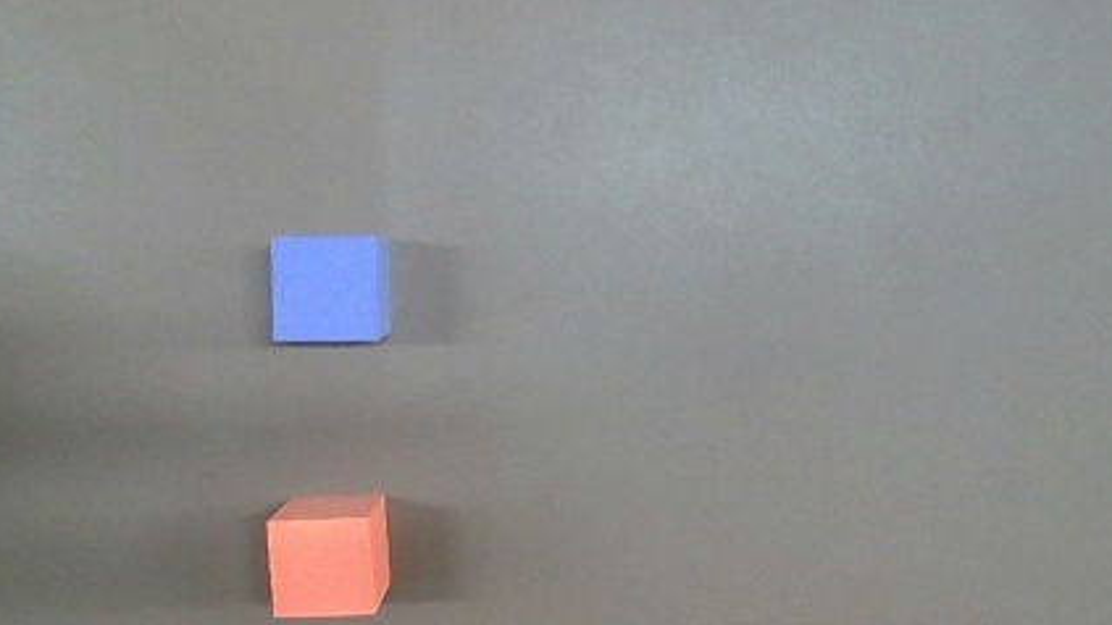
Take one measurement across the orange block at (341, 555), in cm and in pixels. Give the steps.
Actual size: about 7.0 cm
Endpoints: (269, 558), (387, 554)
Size in the image = sqrt((387 - 269)^2 + (558 - 554)^2) = 118 px
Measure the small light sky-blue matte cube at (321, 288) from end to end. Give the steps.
Actual size: about 6.7 cm
Endpoints: (272, 288), (387, 288)
Size in the image = 387 - 272 = 115 px
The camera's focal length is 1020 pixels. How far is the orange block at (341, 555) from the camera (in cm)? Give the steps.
Distance = focal length * actual size / size in the image = 1020 * 7.0 / 118 = 60.5 cm
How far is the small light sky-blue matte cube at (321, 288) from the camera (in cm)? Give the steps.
Distance = focal length * actual size / size in the image = 1020 * 6.7 / 115 = 59.4 cm
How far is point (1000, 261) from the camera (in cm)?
63.0
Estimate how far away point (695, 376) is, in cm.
64.5
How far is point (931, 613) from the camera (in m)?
0.661
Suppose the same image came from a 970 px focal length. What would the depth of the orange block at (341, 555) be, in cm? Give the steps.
Distance = focal length * actual size / size in the image = 970 * 7.0 / 118 = 57.5 cm
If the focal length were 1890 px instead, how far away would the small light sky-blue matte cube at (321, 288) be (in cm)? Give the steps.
Distance = focal length * actual size / size in the image = 1890 * 6.7 / 115 = 110.1 cm
